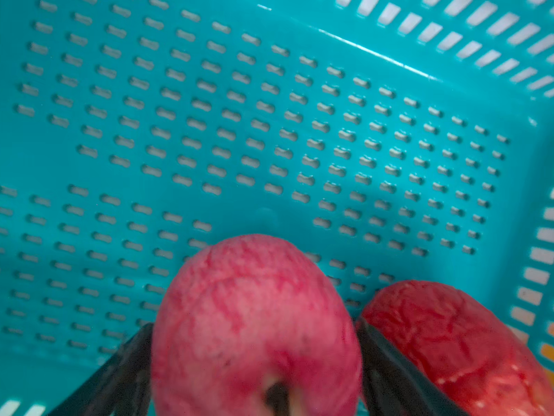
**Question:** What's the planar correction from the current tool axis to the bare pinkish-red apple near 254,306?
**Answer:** 0.1 inches left and 1.6 inches up

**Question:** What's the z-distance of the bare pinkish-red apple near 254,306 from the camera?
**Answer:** 2.3 inches

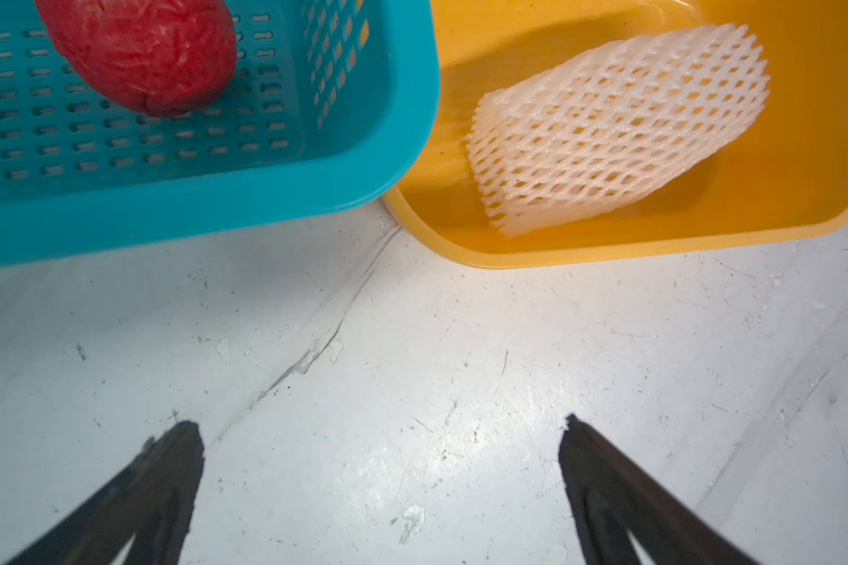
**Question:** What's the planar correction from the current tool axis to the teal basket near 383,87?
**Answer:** 0.0 inches left and 3.0 inches up

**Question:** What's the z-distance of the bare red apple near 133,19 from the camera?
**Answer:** 5.0 inches

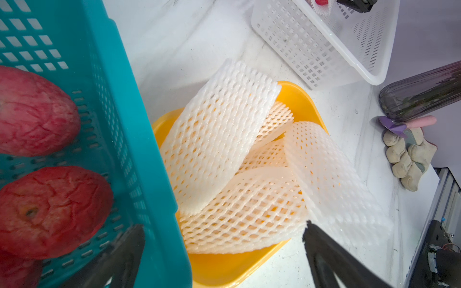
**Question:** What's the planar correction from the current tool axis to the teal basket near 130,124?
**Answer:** 2.5 inches left and 1.9 inches up

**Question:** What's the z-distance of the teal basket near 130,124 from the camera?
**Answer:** 4.2 inches

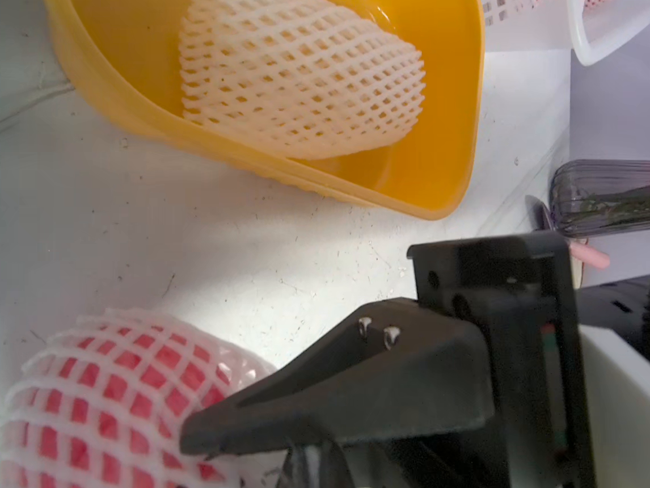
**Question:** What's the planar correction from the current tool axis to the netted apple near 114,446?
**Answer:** 2.0 inches left and 0.1 inches up

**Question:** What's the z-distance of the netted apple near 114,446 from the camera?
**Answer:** 3.8 inches

